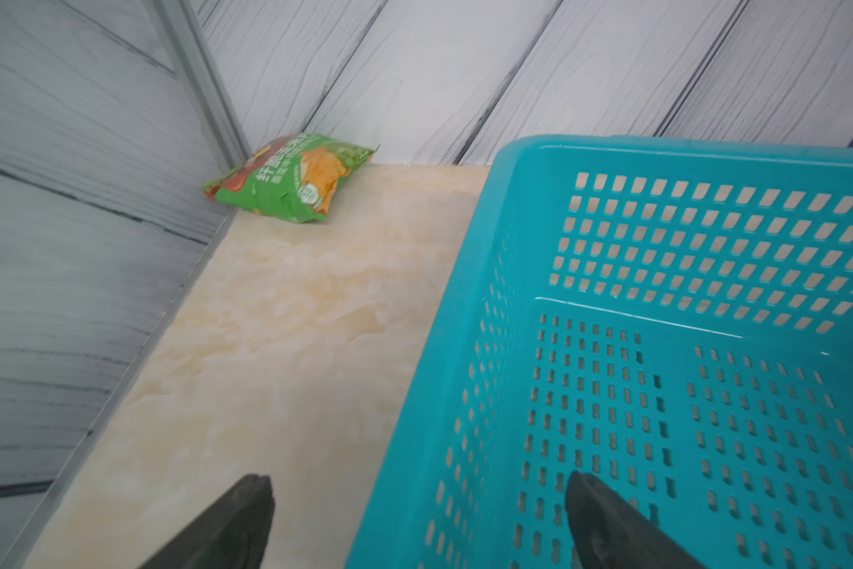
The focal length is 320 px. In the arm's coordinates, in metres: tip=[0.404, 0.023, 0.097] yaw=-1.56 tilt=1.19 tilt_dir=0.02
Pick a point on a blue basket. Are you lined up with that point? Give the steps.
Blue basket: at (636, 348)
Spot straight below the gripper: (407, 478)
Gap right in the image ≈ 0.146 m
Gap up in the image ≈ 0.085 m
Image right, in the arm's axes = (cos(yaw), sin(yaw)) = (cos(-1.56), sin(-1.56)) = (0.011, -1.000)
Image up, in the arm's axes = (-sin(yaw), cos(yaw)) = (1.000, 0.011)
Move = gap right * image right + gap up * image up = 0.146 * (0.011, -1.000) + 0.085 * (1.000, 0.011) = (0.087, -0.145) m
Target = tip + move = (0.404, 0.023) + (0.087, -0.145) = (0.491, -0.122) m
Length of the move = sqrt(0.087^2 + (-0.145)^2) = 0.169 m
Lined up (within 0.02 m)? 0.169 >= 0.02, so no
